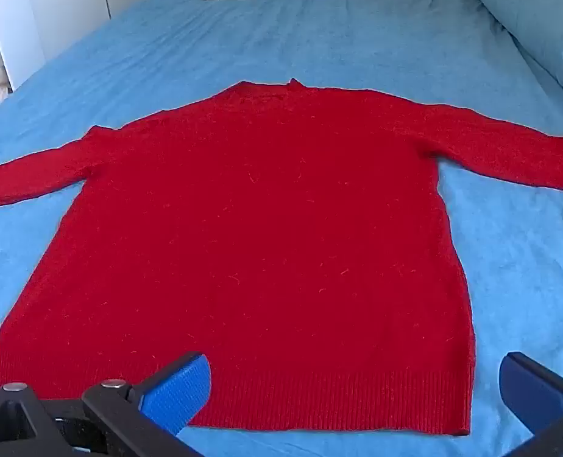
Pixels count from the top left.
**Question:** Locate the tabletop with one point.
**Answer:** I can't spot any tabletop.

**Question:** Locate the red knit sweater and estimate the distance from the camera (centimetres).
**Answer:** <254, 238>, 50.0 cm

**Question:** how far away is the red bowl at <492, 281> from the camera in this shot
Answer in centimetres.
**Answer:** I don't see any red bowl in this image.

